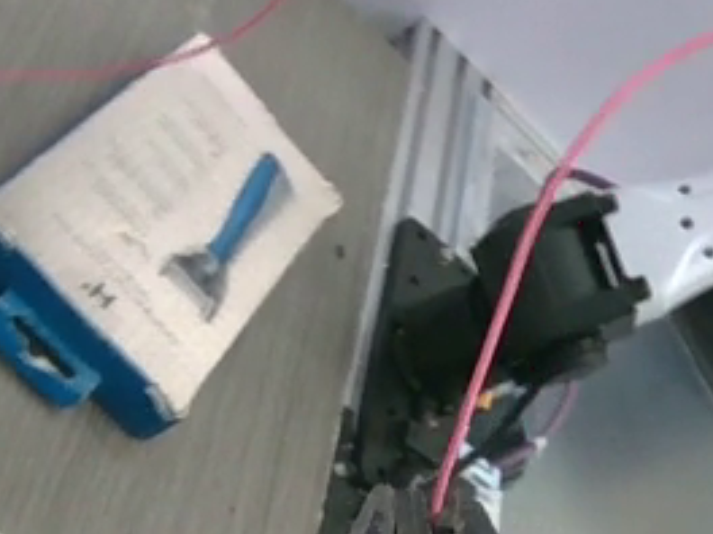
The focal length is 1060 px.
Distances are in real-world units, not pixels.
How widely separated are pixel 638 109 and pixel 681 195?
0.353 meters

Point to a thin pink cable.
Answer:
(665, 60)

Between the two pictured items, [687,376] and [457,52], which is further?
[687,376]

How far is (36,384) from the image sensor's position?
433 millimetres

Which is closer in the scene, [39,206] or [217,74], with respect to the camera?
[39,206]

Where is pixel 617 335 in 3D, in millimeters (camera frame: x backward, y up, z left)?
(-530, -35, -133)

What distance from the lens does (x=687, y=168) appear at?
0.892 meters

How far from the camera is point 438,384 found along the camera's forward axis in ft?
1.922

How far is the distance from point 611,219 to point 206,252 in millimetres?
197

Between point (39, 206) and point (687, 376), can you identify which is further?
point (687, 376)

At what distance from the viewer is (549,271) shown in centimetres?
51.8

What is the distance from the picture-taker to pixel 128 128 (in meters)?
0.493

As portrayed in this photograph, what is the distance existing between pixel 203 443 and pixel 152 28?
23.5 centimetres

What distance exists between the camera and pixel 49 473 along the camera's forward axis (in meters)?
0.424

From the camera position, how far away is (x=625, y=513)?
72.5 cm

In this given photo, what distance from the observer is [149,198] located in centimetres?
48.3

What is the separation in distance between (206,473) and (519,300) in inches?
6.79

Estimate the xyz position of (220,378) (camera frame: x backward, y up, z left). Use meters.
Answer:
(-0.512, -0.054, 0.064)
